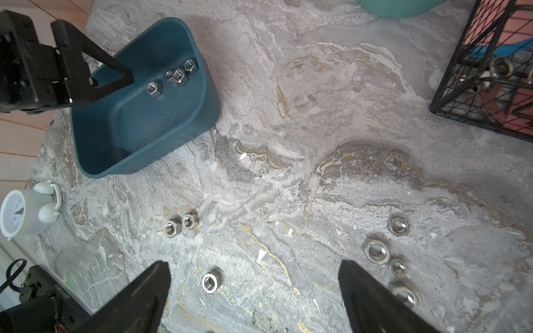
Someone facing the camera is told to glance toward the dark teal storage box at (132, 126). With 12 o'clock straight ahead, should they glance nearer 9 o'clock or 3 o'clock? 3 o'clock
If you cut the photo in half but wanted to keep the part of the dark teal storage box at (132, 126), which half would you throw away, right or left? right
